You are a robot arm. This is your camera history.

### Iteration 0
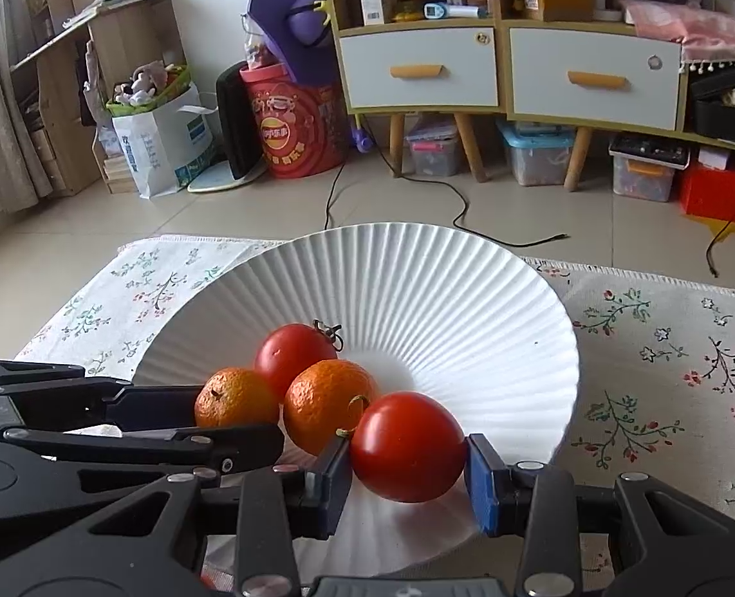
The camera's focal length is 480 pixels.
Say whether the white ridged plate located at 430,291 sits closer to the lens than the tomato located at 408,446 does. no
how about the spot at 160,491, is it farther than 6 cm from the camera yes
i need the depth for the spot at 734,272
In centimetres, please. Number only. 71.9

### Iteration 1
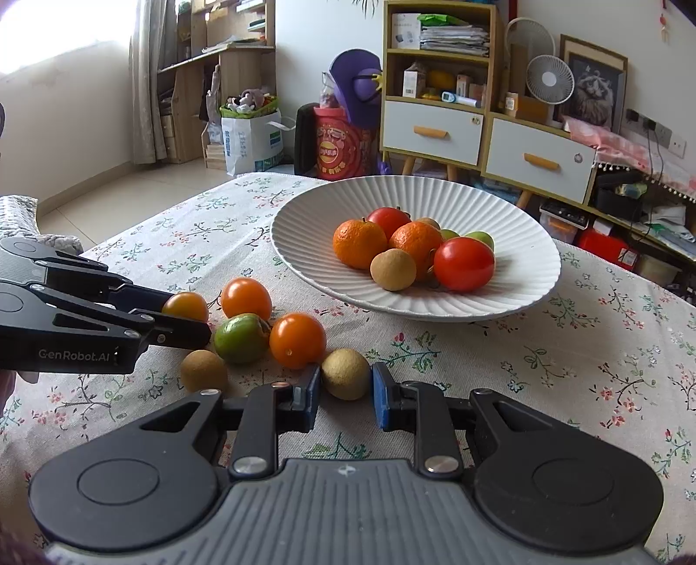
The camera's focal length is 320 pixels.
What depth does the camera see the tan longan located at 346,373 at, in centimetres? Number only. 14.6
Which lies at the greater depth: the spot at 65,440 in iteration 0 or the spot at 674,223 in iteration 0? spot at 674,223 in iteration 0
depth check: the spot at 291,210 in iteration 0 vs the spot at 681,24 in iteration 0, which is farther spot at 291,210 in iteration 0
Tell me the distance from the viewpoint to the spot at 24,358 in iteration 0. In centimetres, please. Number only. 33.4
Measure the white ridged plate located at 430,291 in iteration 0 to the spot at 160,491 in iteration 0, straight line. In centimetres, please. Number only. 19.1
